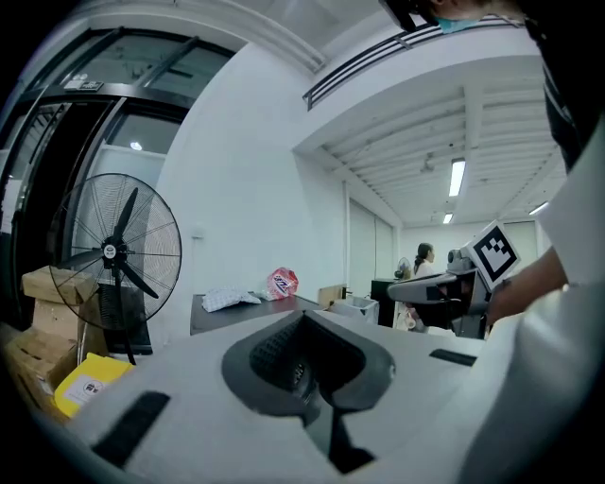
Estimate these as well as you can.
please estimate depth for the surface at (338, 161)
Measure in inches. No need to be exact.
It's 85 in away.
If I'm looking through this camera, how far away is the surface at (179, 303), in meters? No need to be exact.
Close to 0.80 m.
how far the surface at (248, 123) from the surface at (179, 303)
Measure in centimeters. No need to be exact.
Straight line: 181 cm.
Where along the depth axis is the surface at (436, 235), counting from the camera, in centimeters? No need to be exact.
About 418 cm from the camera.
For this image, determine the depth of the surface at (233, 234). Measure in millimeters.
Maybe 1126 mm.
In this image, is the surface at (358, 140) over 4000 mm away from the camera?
Nope
